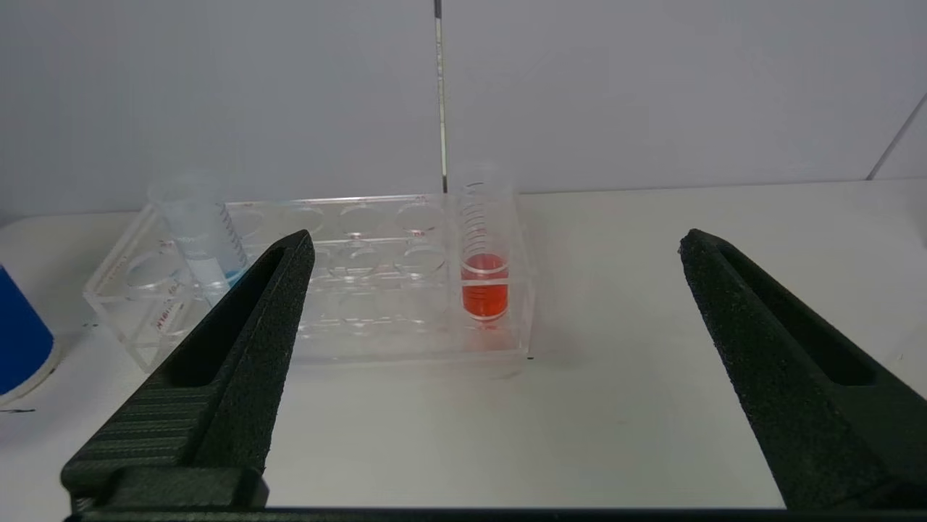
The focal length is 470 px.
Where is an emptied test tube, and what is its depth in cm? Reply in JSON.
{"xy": [214, 251], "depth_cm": 24.3}
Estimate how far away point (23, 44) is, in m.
0.332
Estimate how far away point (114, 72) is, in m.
0.348
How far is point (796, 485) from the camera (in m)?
0.078
